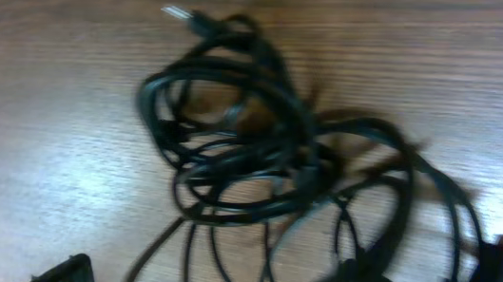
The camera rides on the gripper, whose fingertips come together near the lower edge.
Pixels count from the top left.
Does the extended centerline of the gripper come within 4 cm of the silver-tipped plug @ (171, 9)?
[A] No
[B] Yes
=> A
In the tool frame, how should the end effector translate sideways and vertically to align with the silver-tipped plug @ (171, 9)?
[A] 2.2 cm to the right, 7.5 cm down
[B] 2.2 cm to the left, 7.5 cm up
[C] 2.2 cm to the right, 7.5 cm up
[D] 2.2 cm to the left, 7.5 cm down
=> B
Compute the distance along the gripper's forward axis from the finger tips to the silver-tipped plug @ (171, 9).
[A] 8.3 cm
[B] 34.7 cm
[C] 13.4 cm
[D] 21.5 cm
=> A
